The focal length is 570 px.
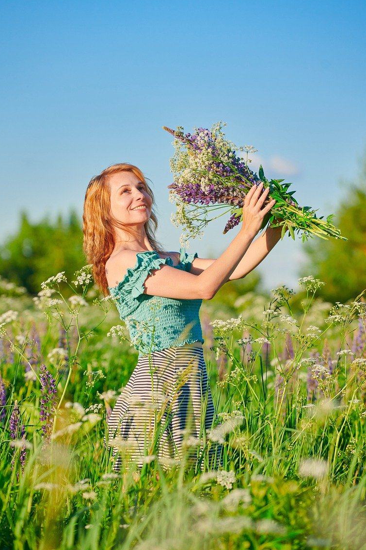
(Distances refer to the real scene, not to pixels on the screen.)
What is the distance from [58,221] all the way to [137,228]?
3436 cm

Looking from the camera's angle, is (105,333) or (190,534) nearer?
(190,534)

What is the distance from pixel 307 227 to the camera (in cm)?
340

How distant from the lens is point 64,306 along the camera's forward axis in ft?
42.7

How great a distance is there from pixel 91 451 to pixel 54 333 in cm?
379

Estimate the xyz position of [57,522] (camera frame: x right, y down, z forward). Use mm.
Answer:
(-475, 938, 2169)

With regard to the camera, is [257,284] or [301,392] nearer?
[301,392]

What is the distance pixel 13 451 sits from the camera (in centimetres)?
313

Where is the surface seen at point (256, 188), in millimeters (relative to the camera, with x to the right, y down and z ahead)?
(428, -502, 3311)

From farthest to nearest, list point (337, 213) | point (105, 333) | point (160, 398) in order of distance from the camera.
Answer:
point (337, 213), point (105, 333), point (160, 398)

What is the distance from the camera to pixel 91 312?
11.5m

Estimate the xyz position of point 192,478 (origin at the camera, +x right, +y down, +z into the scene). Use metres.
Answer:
(0.04, 0.91, 2.56)

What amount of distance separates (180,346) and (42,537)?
1.46 meters

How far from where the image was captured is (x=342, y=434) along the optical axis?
347 centimetres

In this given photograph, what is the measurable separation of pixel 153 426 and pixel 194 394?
0.34m

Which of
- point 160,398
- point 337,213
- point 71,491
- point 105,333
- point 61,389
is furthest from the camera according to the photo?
point 337,213

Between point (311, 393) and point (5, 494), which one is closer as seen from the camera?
point (5, 494)

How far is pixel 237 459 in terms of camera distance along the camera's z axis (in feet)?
9.85

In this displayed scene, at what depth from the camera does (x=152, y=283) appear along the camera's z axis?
3.30 m

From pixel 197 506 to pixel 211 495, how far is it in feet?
1.17

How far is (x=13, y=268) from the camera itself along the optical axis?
121ft

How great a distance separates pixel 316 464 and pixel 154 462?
0.71 meters

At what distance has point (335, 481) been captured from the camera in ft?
9.53
